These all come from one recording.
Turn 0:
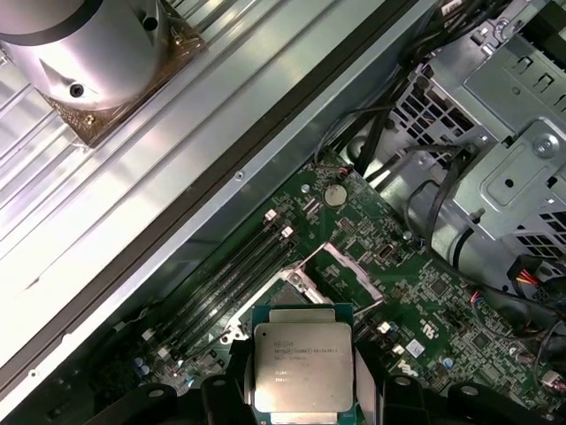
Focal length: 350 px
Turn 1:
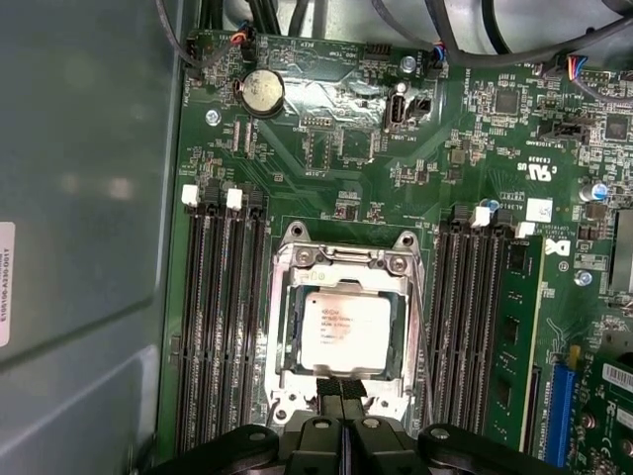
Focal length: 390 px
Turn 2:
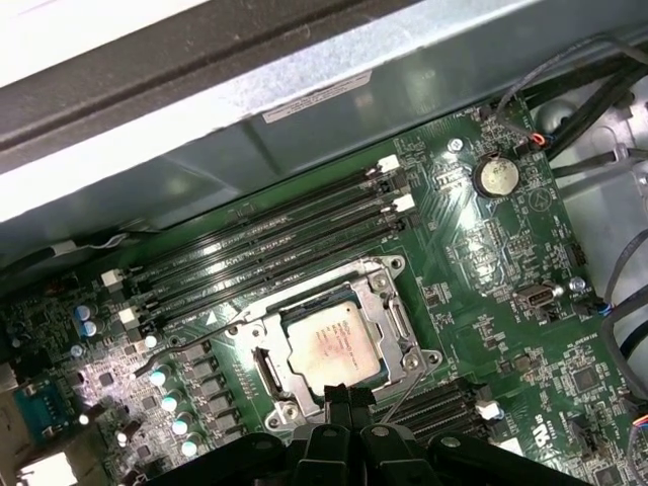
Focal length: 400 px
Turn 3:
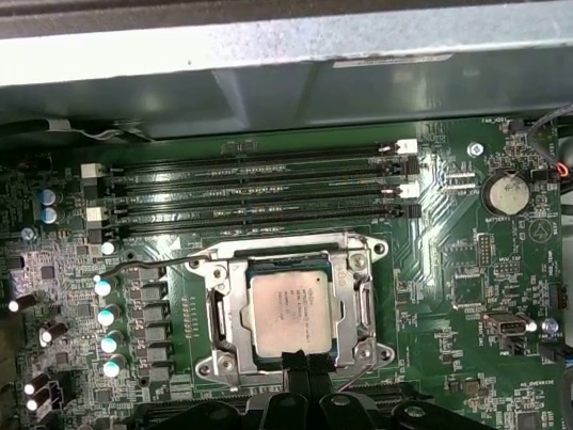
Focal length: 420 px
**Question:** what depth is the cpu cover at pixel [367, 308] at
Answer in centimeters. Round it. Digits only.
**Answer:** 21

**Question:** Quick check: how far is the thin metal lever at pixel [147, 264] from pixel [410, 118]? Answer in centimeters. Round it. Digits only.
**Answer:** 15

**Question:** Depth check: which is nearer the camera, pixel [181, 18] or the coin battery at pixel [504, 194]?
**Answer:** pixel [181, 18]

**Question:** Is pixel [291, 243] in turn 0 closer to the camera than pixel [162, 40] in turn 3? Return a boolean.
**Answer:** false

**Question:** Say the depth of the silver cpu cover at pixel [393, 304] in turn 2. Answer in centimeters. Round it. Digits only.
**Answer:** 21

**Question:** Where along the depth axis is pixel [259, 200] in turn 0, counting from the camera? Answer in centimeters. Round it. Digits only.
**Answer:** 31

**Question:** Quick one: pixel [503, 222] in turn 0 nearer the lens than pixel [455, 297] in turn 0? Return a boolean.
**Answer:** true

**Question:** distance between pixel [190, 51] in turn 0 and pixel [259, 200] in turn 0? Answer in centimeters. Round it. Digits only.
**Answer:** 16

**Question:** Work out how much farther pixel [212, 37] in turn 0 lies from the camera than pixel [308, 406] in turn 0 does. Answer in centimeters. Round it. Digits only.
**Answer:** 20

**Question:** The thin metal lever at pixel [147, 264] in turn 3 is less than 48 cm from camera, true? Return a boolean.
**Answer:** true

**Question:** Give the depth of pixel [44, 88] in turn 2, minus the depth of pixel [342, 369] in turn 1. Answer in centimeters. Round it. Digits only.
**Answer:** -13

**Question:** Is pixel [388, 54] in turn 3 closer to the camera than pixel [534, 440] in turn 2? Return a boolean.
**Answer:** true

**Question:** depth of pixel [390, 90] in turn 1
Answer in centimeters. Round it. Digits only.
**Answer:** 19

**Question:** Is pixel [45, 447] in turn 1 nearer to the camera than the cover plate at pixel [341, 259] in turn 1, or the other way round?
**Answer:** pixel [45, 447] in turn 1

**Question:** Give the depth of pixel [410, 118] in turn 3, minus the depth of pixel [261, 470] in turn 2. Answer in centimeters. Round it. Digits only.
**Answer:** 11

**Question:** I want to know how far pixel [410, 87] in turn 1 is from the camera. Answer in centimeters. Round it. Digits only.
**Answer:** 20

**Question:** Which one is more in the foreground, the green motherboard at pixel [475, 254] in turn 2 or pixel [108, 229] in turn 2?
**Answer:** pixel [108, 229] in turn 2

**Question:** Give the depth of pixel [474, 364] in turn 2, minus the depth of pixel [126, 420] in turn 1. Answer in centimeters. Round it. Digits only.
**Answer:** 4

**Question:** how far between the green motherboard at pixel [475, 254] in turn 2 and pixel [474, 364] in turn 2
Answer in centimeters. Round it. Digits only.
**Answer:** 6

